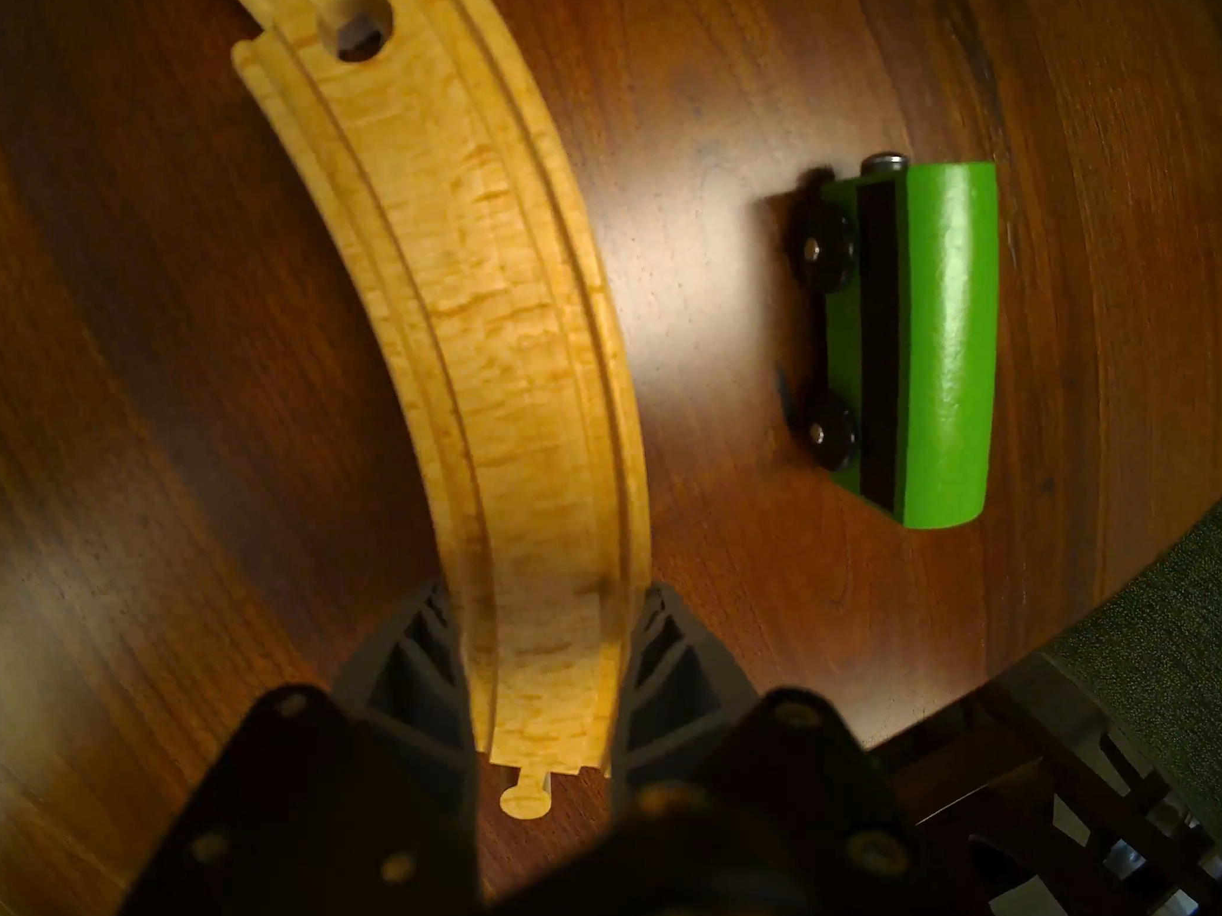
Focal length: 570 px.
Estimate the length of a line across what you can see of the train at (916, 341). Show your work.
Actual size ≈ 3.5 cm
Edges: (825, 340), (996, 342)
Size in pixels = √((996 - 825)² + (342 - 340)²) = 171 px
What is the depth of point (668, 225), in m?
0.124
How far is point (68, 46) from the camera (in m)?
0.099
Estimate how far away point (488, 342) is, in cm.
9.8
